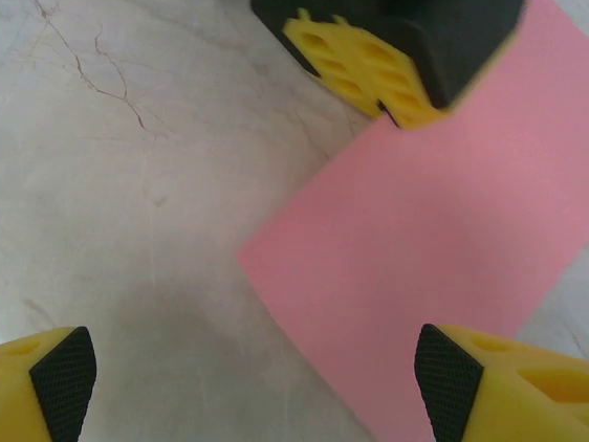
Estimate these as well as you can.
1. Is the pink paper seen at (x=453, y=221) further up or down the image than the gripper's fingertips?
In the image, the pink paper seen at (x=453, y=221) appears further up.
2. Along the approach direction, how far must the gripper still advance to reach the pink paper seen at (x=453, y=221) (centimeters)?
Something like 6.7cm.
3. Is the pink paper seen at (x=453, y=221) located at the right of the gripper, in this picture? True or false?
true
